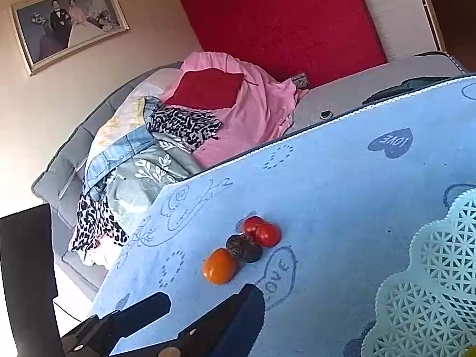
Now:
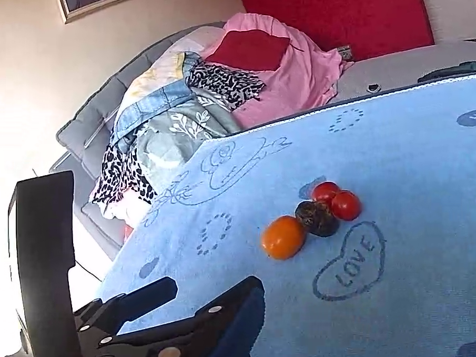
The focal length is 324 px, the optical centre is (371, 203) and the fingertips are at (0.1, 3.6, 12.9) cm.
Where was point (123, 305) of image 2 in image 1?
[118, 321]
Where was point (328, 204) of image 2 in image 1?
[252, 235]
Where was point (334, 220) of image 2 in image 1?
[259, 247]
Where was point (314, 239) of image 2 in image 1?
[244, 265]
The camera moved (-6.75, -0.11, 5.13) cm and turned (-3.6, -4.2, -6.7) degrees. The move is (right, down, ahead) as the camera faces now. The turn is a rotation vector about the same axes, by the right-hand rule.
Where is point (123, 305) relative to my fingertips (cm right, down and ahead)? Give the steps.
Match in image 1: (118, 321)
Lens distortion: too large to triangulate
Depth ≈ 16.9 cm
Right of the camera ≈ -17.4 cm
Down from the camera ≈ 7.2 cm
From the fingertips = (right, down, depth) - fingertips = (-17.4, 7.2, 16.9) - (0.1, 3.6, 12.9) = (-17.5, 3.6, 4.0) cm
If I closed now, would that point be between the fingertips? no
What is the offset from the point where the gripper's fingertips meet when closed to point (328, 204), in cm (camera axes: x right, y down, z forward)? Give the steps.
Match in image 1: (252, 235)
Lens distortion: too large to triangulate
Depth ≈ 30.2 cm
Right of the camera = (x - centre x) * depth / focal length = (328 - 371) * 30.2 / 324 = -4.0 cm
Down from the camera = (y - centre y) * depth / focal length = (204 - 203) * 30.2 / 324 = 0.1 cm
From the fingertips = (right, down, depth) - fingertips = (-4.0, 0.1, 30.2) - (0.1, 3.6, 12.9) = (-4.1, -3.5, 17.3) cm
If I closed now, would that point be between the fingertips? no
